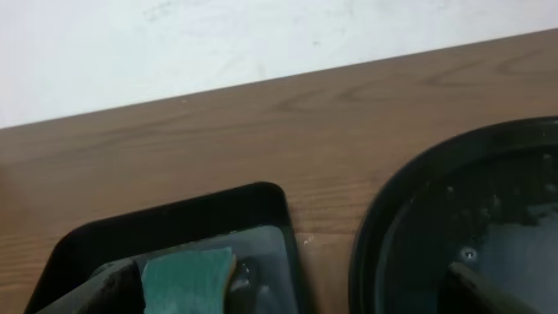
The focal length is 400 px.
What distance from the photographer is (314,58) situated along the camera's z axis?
23.42 inches

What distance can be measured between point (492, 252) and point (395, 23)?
1.276ft

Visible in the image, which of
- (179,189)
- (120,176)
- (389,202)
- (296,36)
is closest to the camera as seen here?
(389,202)

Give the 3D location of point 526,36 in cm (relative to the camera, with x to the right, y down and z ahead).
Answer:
(36.5, -17.8, 56.5)

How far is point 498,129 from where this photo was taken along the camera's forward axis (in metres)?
0.367

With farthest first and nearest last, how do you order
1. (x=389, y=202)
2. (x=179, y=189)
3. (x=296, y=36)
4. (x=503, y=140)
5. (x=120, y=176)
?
(x=296, y=36)
(x=120, y=176)
(x=179, y=189)
(x=503, y=140)
(x=389, y=202)

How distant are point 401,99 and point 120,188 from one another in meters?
0.348

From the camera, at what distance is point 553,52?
0.510m

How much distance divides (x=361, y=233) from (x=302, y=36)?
357mm

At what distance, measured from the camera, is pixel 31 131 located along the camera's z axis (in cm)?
63.6

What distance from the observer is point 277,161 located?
435mm

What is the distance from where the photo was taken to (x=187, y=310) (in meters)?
0.261

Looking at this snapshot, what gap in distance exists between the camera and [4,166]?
559mm

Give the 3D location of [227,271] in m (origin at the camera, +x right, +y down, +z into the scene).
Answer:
(-0.037, 0.082, 0.290)

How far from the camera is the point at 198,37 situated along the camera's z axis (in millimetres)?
574

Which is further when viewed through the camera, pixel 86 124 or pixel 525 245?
pixel 86 124

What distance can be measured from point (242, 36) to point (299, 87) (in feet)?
0.368

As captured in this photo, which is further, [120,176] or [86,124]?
[86,124]

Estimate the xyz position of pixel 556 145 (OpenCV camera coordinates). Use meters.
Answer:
(0.252, -0.010, 0.351)

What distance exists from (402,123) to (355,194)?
5.04 inches

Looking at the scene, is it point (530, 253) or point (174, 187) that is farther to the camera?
point (174, 187)

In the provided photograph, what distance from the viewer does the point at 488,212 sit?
1.007 ft
